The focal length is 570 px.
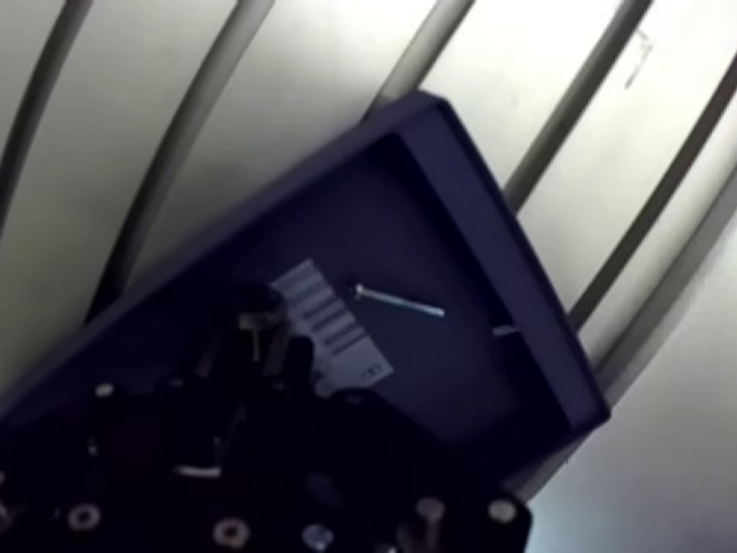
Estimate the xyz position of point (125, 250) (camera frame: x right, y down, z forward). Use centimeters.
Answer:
(-8.0, -0.9, 17.5)

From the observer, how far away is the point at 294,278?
174 mm

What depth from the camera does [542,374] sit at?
17.6 cm

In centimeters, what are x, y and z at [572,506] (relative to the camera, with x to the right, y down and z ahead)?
(9.0, 10.1, 22.2)

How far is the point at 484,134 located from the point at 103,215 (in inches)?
4.83

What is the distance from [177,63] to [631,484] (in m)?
0.244

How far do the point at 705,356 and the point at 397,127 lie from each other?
159mm

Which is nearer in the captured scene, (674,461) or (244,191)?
(244,191)

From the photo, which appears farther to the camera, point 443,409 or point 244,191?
point 443,409

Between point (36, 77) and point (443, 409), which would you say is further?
point (443, 409)

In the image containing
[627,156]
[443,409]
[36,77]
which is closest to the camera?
[36,77]

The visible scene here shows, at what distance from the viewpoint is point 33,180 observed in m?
0.158

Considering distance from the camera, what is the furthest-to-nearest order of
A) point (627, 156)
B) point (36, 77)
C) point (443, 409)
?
point (443, 409)
point (627, 156)
point (36, 77)

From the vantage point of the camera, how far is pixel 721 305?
190 millimetres

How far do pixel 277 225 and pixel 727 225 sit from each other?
0.163m

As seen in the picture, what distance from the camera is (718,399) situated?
208 mm

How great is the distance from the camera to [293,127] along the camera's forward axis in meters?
0.162

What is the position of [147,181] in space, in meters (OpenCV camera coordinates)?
(-0.070, -0.031, 0.169)

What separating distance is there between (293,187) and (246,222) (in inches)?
0.59

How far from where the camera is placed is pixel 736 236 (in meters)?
0.180

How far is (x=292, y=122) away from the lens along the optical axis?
0.162 m

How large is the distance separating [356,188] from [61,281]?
105mm

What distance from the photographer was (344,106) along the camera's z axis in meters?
0.161
